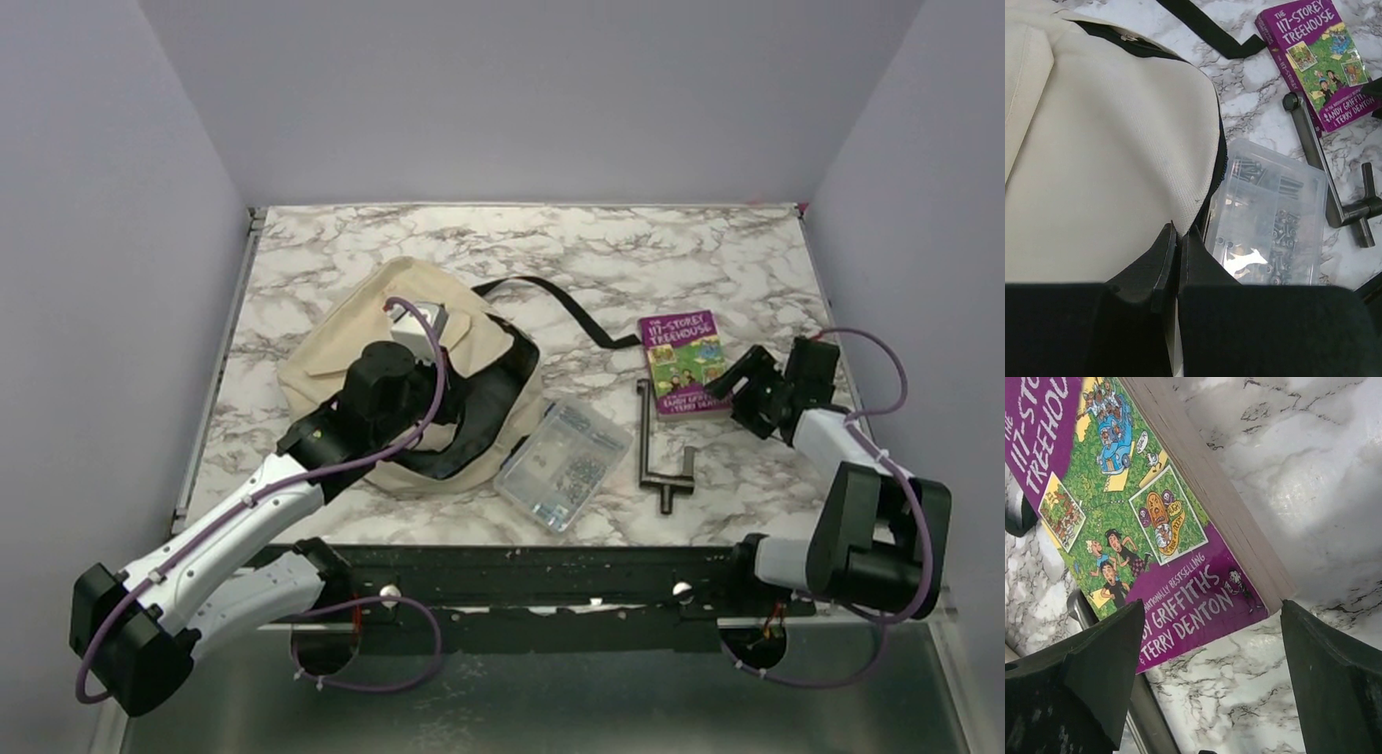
The book at (1119, 502): nearer than 17 cm to the end effector's fingertips? (yes/no) -> Yes
